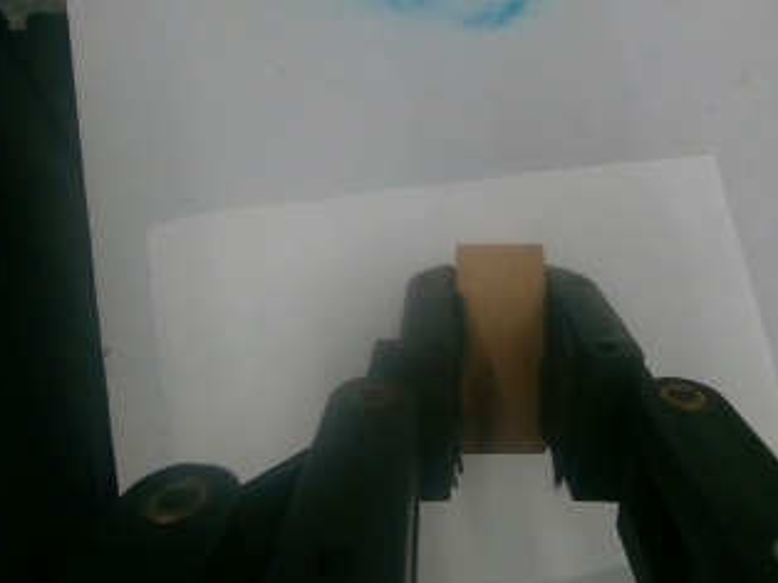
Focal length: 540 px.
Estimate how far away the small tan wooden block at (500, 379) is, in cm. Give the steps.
Physical size ~ 3.7 cm
Edges: (500, 246), (500, 452)
Size in pixels = 452 - 246 = 206 px
Distance from the camera = focal length * physical size / size in pixels = 540 * 3.7 / 206 = 9.7 cm
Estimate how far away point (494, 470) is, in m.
0.128
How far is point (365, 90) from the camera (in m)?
0.145
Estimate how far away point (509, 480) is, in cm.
12.8
